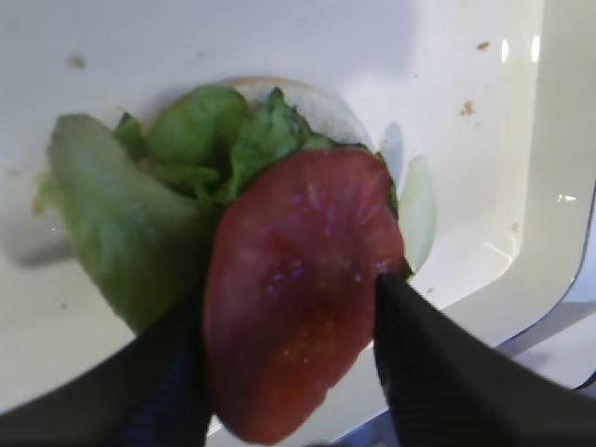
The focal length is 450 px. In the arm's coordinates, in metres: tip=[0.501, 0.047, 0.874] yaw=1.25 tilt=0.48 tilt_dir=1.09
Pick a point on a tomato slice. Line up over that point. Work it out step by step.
Tomato slice: pixel (298, 279)
Spot straight below the gripper: (302, 307)
Gap right in the picture ≈ -0.007 m
Gap up in the picture ≈ 0.018 m
Picture right, in the arm's axes = (cos(yaw), sin(yaw)) = (cos(1.25), sin(1.25)) = (0.315, 0.949)
Picture up, in the arm's axes = (-sin(yaw), cos(yaw)) = (-0.949, 0.315)
Move = gap right * picture right + gap up * picture up = -0.007 * (0.315, 0.949) + 0.018 * (-0.949, 0.315) = (-0.019, -0.001) m
New position = tip + move = (0.501, 0.047) + (-0.019, -0.001) = (0.482, 0.046) m
Distance to move = sqrt((-0.019)^2 + (-0.001)^2) = 0.019 m
Lined up to begin with (within 0.02 m)? 0.019 < 0.02, so yes
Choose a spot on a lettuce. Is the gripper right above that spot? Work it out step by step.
Lettuce: pixel (112, 234)
Spot straight below the gripper: (302, 307)
Gap right in the picture ≈ -0.042 m
Gap up in the picture ≈ 0.027 m
Picture right, in the arm's axes = (cos(yaw), sin(yaw)) = (cos(1.25), sin(1.25)) = (0.315, 0.949)
Picture up, in the arm's axes = (-sin(yaw), cos(yaw)) = (-0.949, 0.315)
Move = gap right * picture right + gap up * picture up = -0.042 * (0.315, 0.949) + 0.027 * (-0.949, 0.315) = (-0.039, -0.031) m
New position = tip + move = (0.501, 0.047) + (-0.039, -0.031) = (0.462, 0.016) m
Distance to move = sqrt((-0.039)^2 + (-0.031)^2) = 0.050 m
Lined up (within 0.02 m)? 0.050 >= 0.02, so no
